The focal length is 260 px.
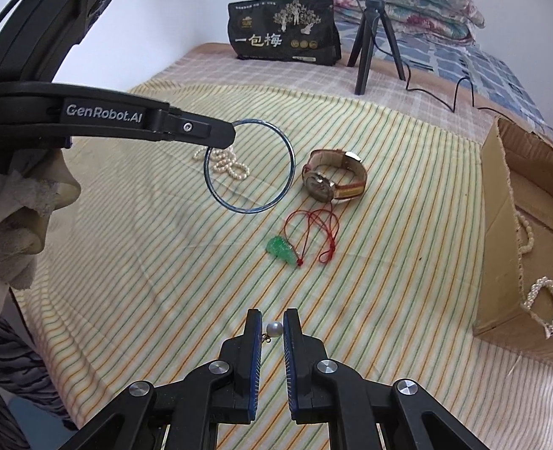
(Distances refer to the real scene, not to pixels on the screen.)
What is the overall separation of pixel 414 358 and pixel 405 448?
0.129m

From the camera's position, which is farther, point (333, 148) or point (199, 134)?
point (333, 148)

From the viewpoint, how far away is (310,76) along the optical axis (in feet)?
1.325

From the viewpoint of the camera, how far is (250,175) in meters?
0.259

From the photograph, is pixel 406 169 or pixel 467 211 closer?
pixel 467 211

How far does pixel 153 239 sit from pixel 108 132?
0.542ft

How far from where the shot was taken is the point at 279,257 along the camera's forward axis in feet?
0.663

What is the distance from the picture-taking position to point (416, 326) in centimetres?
15.7

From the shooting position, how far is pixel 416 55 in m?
0.565

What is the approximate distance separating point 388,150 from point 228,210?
0.186m

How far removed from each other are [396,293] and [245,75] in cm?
44.4

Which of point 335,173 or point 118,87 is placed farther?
point 118,87

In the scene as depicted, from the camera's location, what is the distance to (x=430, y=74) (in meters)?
0.417

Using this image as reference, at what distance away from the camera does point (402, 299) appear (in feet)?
0.558

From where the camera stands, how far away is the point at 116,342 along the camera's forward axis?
170mm

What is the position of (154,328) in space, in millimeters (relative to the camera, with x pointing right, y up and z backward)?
(-96, -80, -176)

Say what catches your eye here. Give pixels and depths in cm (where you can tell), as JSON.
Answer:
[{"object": "bangle", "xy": [291, 154]}, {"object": "red cord", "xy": [315, 230]}, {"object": "wristwatch", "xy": [334, 175]}, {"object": "pearl earring", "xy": [274, 329]}, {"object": "green pendant", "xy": [283, 249], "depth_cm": 20.4}, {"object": "open cardboard box", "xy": [497, 239]}]

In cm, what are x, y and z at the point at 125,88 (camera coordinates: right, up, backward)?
(-34.9, 33.0, -47.4)
